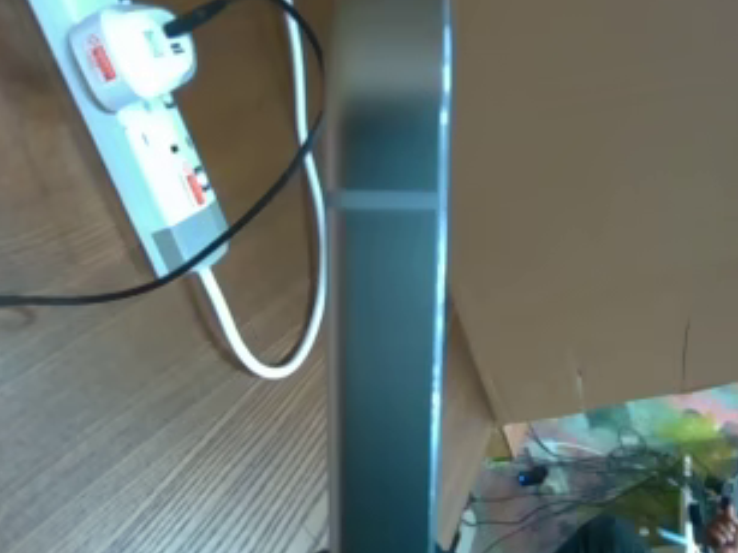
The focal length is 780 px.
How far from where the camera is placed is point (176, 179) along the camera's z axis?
1.519 feet

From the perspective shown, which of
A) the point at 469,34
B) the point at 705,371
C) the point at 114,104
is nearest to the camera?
the point at 114,104

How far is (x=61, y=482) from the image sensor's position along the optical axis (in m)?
0.373

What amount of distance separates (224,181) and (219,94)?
6.8 centimetres

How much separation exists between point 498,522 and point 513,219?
1.884 metres

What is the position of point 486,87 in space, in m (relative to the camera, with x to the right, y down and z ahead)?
(0.116, -0.185, 0.774)

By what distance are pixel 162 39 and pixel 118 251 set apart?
4.63 inches

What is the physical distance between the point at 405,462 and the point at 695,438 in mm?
2522

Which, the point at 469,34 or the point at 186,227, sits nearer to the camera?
the point at 186,227

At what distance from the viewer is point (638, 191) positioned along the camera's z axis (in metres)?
0.762

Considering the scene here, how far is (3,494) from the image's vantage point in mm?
346

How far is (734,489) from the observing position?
7.212ft

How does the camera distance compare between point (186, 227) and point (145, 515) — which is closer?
point (145, 515)

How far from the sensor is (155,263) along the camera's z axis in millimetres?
464

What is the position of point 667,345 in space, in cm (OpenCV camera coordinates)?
(31.6, 7.3, 81.4)

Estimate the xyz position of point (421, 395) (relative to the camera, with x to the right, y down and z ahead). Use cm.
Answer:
(0.4, 0.9, 6.1)

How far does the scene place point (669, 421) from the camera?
2338 mm

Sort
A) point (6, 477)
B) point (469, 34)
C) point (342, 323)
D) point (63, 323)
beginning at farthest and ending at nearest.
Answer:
point (469, 34), point (63, 323), point (6, 477), point (342, 323)

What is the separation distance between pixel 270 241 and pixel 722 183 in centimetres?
43.9

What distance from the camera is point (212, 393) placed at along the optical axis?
48.4 cm

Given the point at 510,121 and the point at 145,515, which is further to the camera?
the point at 510,121

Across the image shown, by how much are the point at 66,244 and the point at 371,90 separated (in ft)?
1.269

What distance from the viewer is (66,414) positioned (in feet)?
1.265
